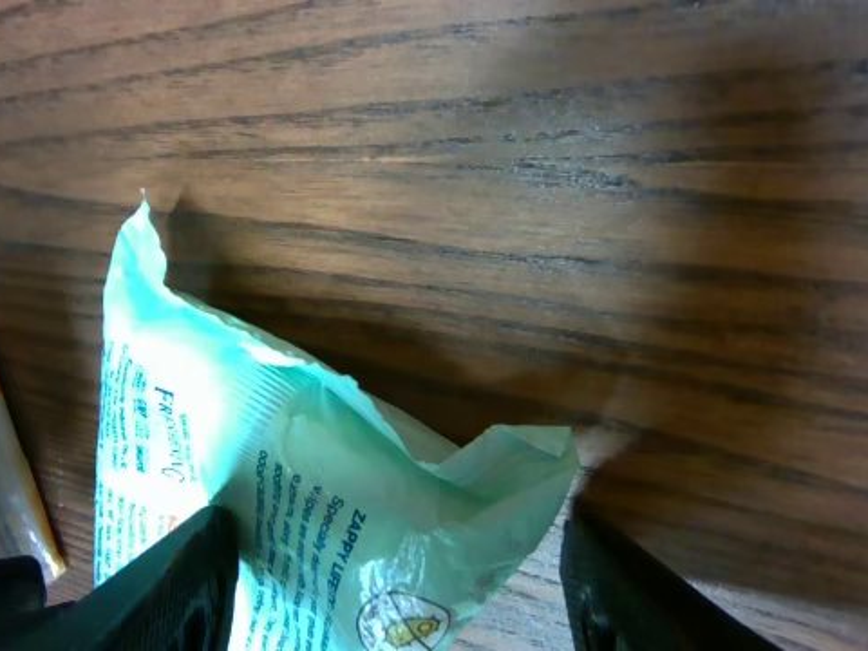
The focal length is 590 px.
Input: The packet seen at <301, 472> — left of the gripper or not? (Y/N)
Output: Y.
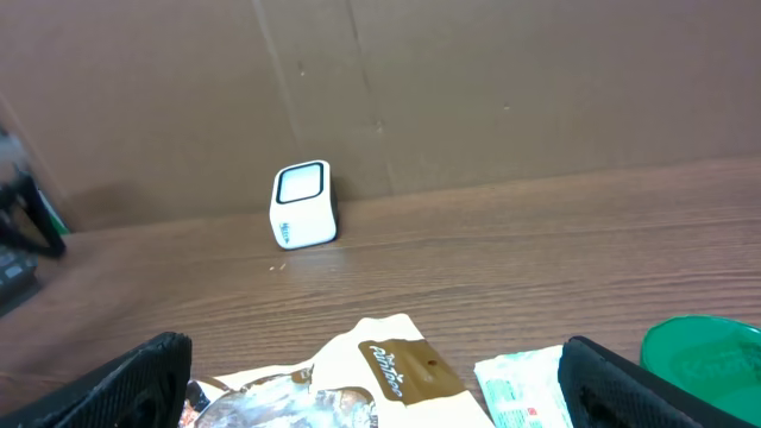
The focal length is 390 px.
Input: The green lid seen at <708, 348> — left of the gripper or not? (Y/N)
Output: N.
